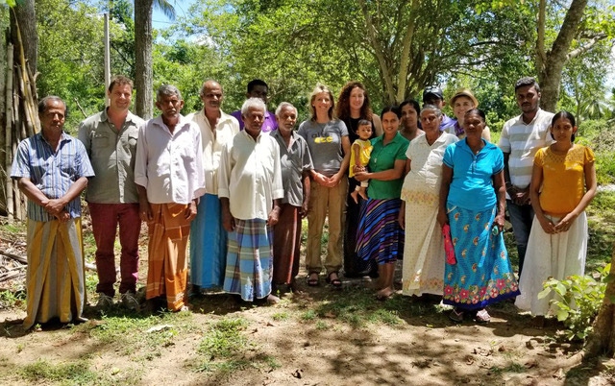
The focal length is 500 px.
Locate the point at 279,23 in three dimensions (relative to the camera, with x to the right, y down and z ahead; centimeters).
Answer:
(-73, -435, 1288)

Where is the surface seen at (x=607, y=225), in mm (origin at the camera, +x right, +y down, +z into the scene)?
(5269, 565, 8812)

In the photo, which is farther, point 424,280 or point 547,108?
point 547,108

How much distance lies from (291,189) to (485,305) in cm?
205

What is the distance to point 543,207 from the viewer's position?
164 inches

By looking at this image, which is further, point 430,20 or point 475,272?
point 430,20

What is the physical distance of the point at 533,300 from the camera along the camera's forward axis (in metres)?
4.21

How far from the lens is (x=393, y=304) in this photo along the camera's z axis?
471cm

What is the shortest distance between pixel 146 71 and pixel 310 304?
576cm

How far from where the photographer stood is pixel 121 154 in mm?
4352

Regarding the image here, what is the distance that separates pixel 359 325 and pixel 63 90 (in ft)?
78.3

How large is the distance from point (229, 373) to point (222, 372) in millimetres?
54

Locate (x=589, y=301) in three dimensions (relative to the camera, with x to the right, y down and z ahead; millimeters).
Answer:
(2058, 789, 3664)

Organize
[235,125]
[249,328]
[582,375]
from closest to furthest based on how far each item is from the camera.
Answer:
[582,375] → [249,328] → [235,125]

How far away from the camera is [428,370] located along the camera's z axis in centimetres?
349

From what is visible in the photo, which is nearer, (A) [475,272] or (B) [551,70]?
(A) [475,272]

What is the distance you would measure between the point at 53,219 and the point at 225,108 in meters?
21.9

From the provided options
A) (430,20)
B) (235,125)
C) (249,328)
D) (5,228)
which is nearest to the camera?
(249,328)

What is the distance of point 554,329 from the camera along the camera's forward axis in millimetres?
4113

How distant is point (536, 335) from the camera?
4039 mm

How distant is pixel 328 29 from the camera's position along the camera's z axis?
41.2ft

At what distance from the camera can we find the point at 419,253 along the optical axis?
4582mm

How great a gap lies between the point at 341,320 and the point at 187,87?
24369 millimetres
